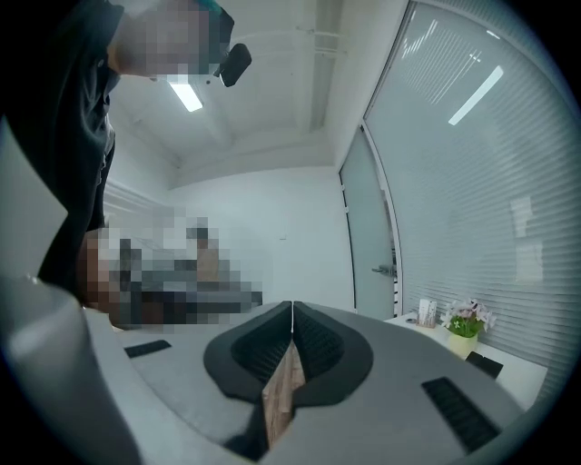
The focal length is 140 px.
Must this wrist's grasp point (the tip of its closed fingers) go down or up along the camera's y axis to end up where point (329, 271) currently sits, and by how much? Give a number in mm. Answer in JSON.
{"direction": "down", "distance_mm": 480}

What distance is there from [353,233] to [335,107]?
1815mm

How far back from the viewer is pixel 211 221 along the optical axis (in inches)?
78.87

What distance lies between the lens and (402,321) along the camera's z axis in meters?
0.567

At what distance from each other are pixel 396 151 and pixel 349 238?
4.131 feet

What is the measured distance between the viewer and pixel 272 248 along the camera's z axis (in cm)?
186.3

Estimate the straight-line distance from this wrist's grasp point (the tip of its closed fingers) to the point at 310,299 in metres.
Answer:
1.839

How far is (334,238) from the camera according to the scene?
1.822 m

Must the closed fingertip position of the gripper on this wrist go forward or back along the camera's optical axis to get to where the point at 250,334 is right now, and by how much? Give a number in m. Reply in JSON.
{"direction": "back", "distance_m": 0.045}

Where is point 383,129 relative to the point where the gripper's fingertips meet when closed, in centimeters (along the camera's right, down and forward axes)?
(70.8, -83.3, 68.1)

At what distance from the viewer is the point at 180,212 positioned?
2.094 meters

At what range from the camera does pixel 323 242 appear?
182.5cm

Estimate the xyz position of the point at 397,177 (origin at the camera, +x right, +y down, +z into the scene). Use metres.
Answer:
(0.726, -0.371, 0.774)

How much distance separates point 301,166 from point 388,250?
68.59 inches

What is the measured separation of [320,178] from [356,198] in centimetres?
75.5

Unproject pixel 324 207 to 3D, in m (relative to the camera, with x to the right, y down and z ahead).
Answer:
(0.465, -0.339, 1.909)

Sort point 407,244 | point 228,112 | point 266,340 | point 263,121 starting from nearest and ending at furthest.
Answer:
point 266,340 < point 407,244 < point 228,112 < point 263,121

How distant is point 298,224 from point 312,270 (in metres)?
0.650

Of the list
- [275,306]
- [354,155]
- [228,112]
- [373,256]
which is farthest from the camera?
[228,112]

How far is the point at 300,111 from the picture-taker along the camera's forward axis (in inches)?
70.77

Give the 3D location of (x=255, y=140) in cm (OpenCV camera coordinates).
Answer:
(-68.5, -171.5, 226.3)

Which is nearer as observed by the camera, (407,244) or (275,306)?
(275,306)

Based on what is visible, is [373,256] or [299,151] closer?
[373,256]

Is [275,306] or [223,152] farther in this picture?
[223,152]

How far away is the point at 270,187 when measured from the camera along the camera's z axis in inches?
80.07

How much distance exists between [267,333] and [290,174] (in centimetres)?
219.4

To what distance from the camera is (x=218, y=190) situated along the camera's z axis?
2108 millimetres
